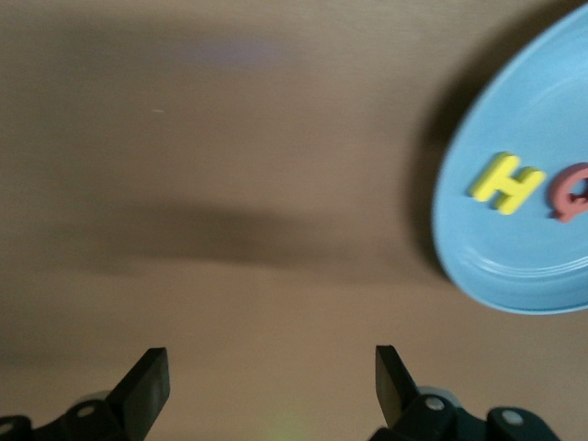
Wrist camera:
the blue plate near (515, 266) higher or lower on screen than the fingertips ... higher
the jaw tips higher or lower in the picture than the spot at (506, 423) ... higher
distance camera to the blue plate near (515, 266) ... 24 centimeters
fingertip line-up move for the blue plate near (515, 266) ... 16 centimeters right, 2 centimeters up
